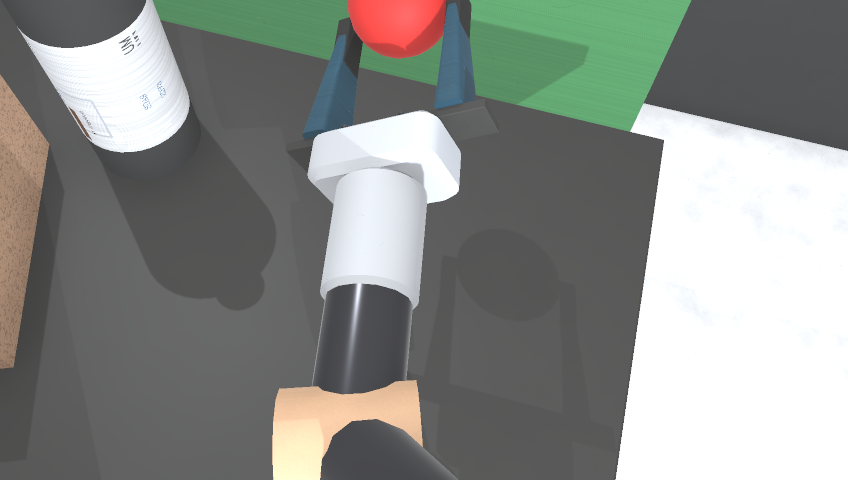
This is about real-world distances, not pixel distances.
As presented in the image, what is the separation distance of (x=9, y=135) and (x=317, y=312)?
0.883ft

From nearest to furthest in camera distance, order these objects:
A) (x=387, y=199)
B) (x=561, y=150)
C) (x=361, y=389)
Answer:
(x=361, y=389) < (x=387, y=199) < (x=561, y=150)

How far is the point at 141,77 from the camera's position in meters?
0.513

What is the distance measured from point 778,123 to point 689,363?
1.757 feet

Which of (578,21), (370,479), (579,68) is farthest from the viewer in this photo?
(579,68)

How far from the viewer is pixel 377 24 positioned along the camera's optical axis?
41.9 centimetres

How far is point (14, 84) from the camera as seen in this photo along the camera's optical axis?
647mm

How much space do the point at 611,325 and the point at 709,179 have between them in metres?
0.919

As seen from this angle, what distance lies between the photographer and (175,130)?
22.72 inches

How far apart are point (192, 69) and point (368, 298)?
42.5cm

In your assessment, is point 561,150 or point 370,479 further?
point 561,150

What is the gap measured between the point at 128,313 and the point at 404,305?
0.300 metres

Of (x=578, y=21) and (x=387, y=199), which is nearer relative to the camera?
(x=387, y=199)

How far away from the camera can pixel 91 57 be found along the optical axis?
1.566ft

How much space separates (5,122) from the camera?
1.780 feet

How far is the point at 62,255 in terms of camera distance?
22.32 inches

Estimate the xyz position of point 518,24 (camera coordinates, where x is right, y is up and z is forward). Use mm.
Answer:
(110, 251, 840)

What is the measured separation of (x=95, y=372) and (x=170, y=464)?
91mm

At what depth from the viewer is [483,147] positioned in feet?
2.071

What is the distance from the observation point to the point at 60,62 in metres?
0.480

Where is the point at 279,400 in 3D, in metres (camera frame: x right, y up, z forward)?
(-0.061, -0.067, 0.303)

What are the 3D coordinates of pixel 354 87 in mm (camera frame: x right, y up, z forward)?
(-43, 93, 442)
